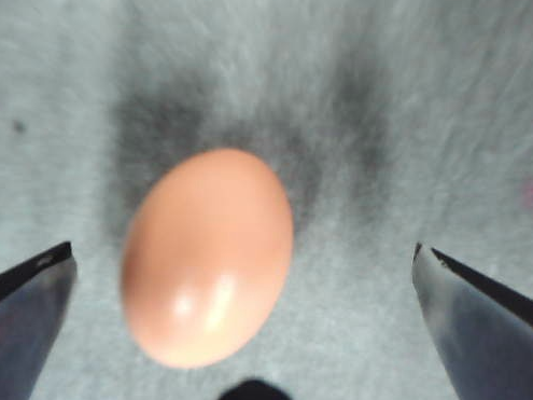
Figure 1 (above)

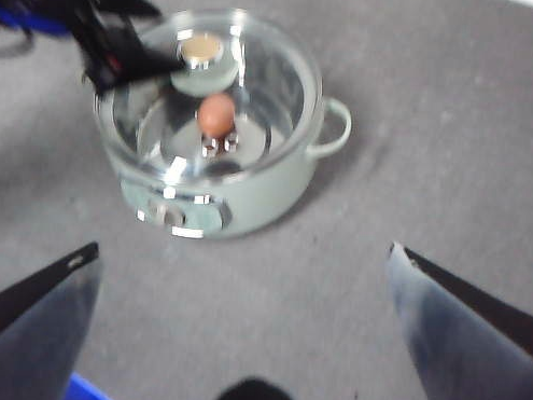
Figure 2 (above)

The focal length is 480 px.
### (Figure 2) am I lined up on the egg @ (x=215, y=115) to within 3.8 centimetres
Nope.

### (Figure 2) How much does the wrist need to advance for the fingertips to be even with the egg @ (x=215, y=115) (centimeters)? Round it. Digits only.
42

